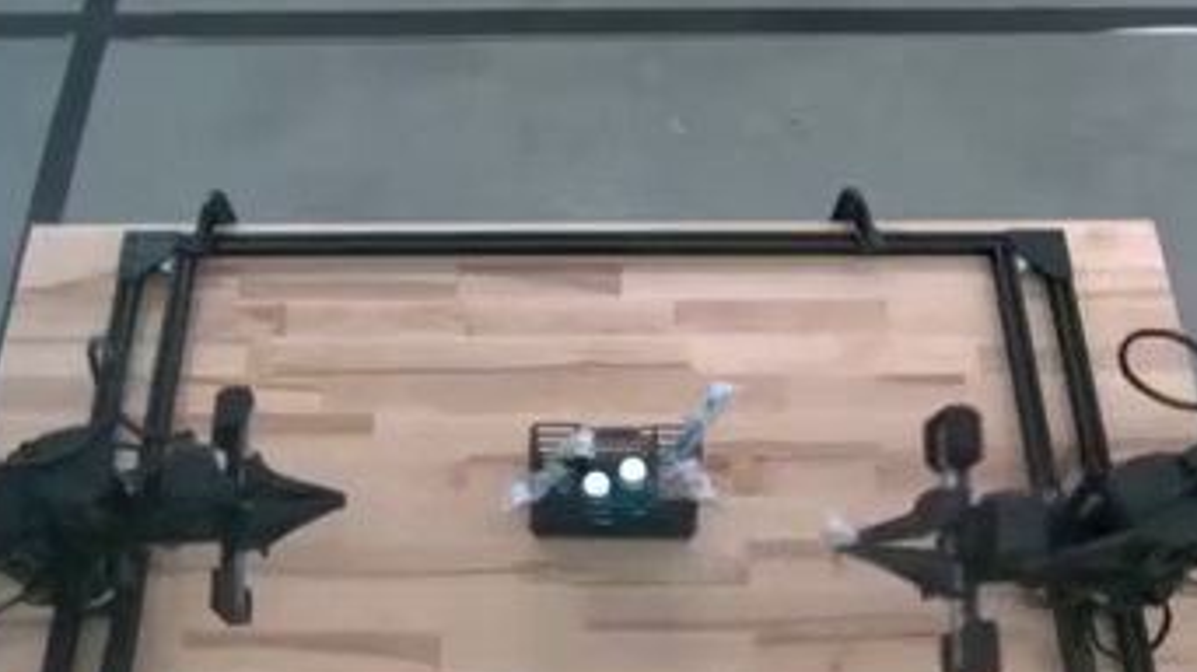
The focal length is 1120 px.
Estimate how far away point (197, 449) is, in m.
0.822
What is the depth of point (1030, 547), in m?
0.695
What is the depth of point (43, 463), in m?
0.788
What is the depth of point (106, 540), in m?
0.862
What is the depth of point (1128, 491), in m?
0.686
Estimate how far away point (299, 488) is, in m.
0.888
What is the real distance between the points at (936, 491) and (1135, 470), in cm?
12.4
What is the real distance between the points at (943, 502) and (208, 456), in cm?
52.5
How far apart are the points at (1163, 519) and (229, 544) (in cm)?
65.1
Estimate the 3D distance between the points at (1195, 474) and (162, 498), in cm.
72.2
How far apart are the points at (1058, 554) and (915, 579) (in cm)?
9.5
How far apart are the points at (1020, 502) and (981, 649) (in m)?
0.102
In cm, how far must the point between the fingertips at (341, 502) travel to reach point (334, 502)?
0.8
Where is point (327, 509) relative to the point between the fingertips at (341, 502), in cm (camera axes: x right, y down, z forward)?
-0.9, 0.5, -1.0
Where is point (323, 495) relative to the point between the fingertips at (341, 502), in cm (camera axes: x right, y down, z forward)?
-1.3, -0.6, -0.7
